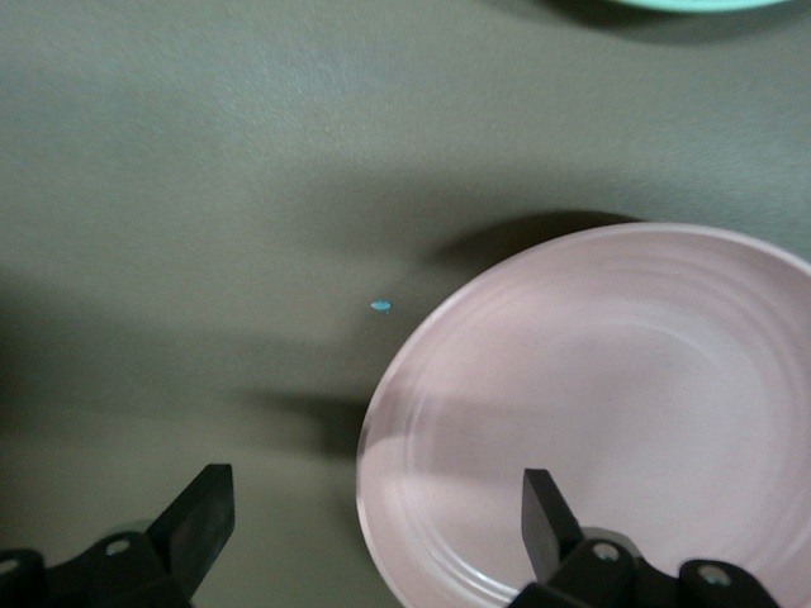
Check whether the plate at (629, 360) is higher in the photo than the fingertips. yes
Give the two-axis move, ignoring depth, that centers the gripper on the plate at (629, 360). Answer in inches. right: 3.8 in, then up: 1.6 in
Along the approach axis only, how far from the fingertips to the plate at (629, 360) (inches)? 1.2 in
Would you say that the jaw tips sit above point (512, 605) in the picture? yes
